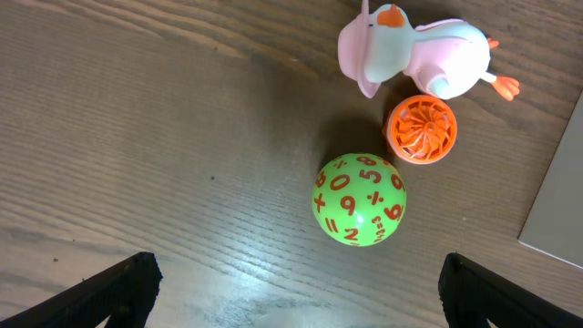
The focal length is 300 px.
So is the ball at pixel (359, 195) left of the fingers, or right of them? Right.
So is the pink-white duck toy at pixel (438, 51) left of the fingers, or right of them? Right.
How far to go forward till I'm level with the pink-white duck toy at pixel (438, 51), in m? Around 0.138 m.
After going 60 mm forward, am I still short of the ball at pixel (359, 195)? Yes.
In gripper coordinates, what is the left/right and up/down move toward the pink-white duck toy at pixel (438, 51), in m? 0.097 m to the right, then 0.054 m up.
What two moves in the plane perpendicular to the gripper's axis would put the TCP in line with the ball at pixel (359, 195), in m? 0.041 m to the right, then 0.025 m down.
